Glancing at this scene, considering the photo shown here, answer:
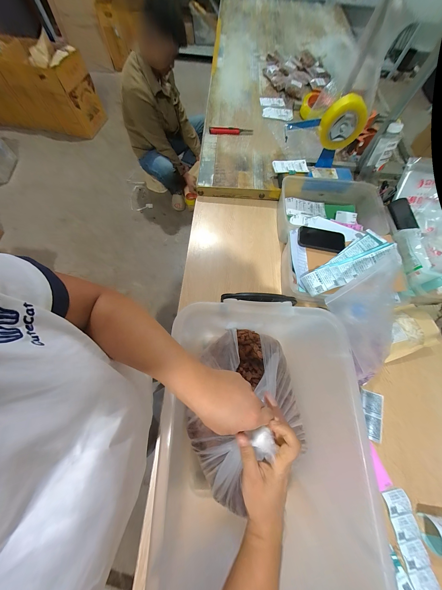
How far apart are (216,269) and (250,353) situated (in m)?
0.355

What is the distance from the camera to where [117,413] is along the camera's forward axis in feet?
0.656

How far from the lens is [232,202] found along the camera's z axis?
785 millimetres

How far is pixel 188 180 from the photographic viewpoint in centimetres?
147.2

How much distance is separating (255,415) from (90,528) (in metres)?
0.168

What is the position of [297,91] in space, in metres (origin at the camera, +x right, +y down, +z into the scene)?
(0.400, -1.065, 0.974)

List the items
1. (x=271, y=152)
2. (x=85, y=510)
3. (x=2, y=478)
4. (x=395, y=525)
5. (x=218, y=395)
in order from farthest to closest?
(x=271, y=152) → (x=395, y=525) → (x=218, y=395) → (x=85, y=510) → (x=2, y=478)

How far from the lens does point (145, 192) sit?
1.653 metres

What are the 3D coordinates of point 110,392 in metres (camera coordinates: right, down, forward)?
(-0.118, 0.104, 0.199)

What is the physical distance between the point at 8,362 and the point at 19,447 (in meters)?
0.058

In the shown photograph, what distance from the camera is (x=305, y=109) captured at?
0.910 metres

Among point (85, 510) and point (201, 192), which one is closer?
point (85, 510)

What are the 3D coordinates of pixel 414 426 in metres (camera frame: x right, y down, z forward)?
(0.572, 0.388, 0.551)

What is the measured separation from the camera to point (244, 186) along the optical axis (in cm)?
73.9

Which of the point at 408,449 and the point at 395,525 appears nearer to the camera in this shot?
the point at 395,525

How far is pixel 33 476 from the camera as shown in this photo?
0.431ft

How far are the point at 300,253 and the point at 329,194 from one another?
0.358 m

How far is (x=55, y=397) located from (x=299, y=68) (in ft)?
5.536

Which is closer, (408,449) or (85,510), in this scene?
(85,510)

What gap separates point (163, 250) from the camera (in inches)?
60.73

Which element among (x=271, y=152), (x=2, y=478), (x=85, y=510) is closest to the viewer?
(x=2, y=478)

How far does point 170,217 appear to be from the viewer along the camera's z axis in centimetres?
158.0

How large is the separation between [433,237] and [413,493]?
2.315 feet
